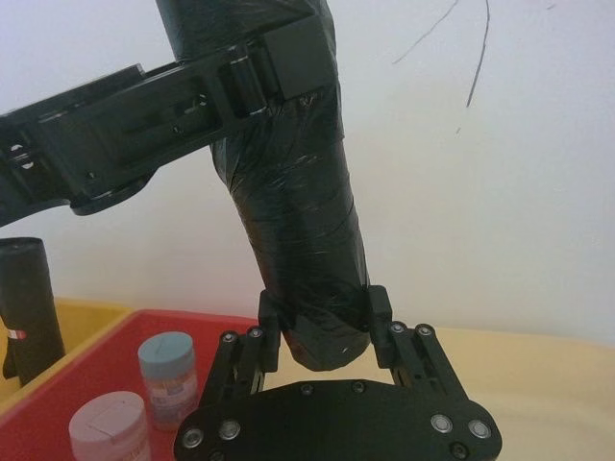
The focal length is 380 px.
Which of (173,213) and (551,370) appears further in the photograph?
(173,213)

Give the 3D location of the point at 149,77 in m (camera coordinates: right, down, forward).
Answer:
(-0.043, -0.041, 0.101)

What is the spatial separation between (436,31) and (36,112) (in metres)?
0.332

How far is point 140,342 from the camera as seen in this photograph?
0.430m

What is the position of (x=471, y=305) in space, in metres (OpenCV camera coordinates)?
(0.177, 0.083, 0.412)

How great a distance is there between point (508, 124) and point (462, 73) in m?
0.062

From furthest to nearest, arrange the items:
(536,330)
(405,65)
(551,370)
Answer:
(536,330), (551,370), (405,65)

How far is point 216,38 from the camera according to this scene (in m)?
0.105

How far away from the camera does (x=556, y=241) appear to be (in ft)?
1.192

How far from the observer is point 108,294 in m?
0.498

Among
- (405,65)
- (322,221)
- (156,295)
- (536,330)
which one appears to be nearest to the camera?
(322,221)

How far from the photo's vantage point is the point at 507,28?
12.28 inches

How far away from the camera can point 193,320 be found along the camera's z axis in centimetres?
42.2

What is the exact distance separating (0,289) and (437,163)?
44.2cm

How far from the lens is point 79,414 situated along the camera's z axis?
0.882 feet

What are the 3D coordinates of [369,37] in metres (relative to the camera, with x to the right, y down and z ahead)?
(0.055, -0.176, 0.342)

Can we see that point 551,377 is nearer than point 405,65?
No

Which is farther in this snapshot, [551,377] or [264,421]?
[551,377]

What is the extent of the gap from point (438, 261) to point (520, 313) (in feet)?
0.340

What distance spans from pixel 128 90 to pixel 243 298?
1.270ft

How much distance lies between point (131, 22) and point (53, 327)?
13.20 inches

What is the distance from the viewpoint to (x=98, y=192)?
0.303ft

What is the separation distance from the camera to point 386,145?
1.226 feet
